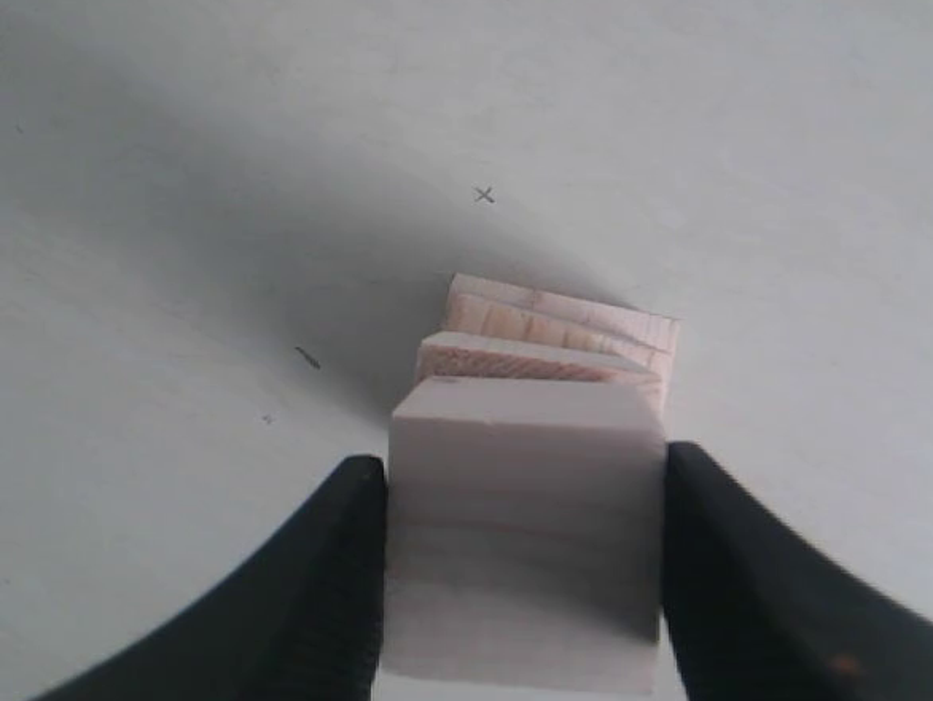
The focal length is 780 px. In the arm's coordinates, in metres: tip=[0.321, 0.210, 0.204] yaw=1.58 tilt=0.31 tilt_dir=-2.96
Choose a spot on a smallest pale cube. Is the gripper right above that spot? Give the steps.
Smallest pale cube: at (526, 545)
Spot straight below the gripper: (517, 510)
Offset right in the image: about 0.002 m
Offset up in the image: about -0.003 m
Image right, in the arm's axes = (cos(yaw), sin(yaw)) = (cos(1.58), sin(1.58)) = (-0.009, 1.000)
Image up, in the arm's axes = (-sin(yaw), cos(yaw)) = (-1.000, -0.009)
Move = offset right * image right + offset up * image up = 0.002 * (-0.009, 1.000) + (-0.003) * (-1.000, -0.009) = (0.003, 0.002) m
Target = tip + move = (0.321, 0.210) + (0.003, 0.002) = (0.324, 0.212) m
Distance to move = sqrt(0.003^2 + 0.002^2) = 0.004 m
Lined up (within 0.02 m)? 0.004 < 0.02, so yes
